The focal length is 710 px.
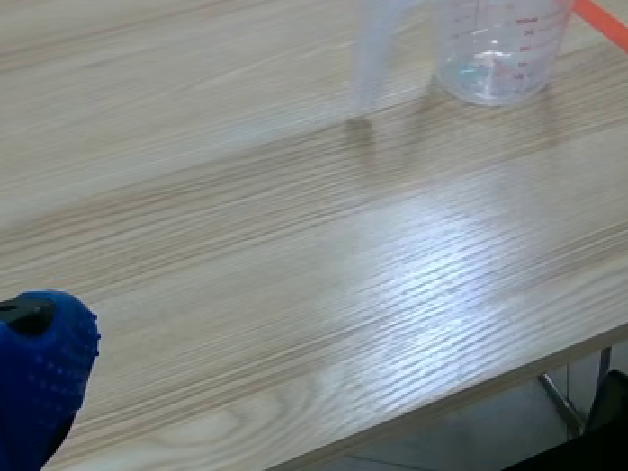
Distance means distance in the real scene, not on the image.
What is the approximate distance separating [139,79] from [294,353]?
25.4 centimetres

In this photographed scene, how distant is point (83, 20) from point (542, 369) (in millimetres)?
427

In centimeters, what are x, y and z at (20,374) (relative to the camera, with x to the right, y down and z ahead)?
(-3.9, 1.9, 9.4)

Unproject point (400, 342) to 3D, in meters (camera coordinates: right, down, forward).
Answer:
(0.041, 0.051, 0.332)

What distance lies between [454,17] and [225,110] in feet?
0.503

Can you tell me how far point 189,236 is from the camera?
38.8cm

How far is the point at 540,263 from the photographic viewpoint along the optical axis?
0.361m

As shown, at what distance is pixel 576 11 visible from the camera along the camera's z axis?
0.522 metres

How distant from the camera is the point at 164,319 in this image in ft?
1.149

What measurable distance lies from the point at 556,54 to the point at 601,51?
0.062 meters

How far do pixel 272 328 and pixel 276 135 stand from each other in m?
0.146

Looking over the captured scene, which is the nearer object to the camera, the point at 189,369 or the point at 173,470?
the point at 173,470

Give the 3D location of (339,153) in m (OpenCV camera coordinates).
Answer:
(0.015, -0.048, 0.429)

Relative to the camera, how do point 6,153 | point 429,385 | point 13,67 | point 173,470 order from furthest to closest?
point 13,67 > point 6,153 > point 429,385 > point 173,470

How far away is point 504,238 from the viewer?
0.374 metres

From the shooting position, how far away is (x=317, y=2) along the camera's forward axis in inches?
21.65

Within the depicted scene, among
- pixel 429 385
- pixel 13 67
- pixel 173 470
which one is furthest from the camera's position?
pixel 13 67

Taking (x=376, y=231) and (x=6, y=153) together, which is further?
(x=6, y=153)

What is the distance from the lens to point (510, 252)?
0.367 meters

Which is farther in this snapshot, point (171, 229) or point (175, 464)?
point (171, 229)

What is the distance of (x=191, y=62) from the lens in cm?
50.6

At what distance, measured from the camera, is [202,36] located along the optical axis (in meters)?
0.527

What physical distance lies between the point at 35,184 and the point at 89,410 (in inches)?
6.64
